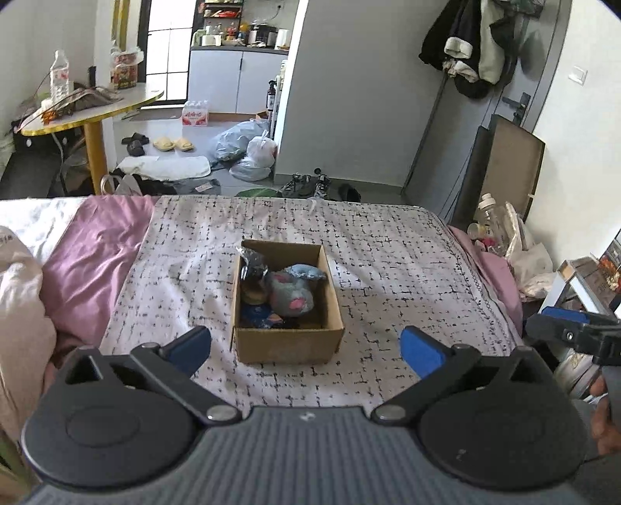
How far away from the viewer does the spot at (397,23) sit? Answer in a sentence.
The spot at (397,23) is at a depth of 1151 millimetres.
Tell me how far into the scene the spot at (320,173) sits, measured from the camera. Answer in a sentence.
Relative to the camera, the spot at (320,173) sits at a depth of 1775 millimetres.
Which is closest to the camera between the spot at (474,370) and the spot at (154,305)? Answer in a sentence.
From the camera's viewpoint, the closer of the spot at (474,370) and the spot at (154,305) is the spot at (474,370).
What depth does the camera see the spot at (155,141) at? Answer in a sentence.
The depth of the spot at (155,141) is 1961 millimetres.
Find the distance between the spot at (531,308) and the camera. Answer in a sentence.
The distance from the camera to the spot at (531,308) is 716 millimetres.
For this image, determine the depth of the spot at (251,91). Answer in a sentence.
Measured from the camera, the spot at (251,91) is 2401 millimetres away.
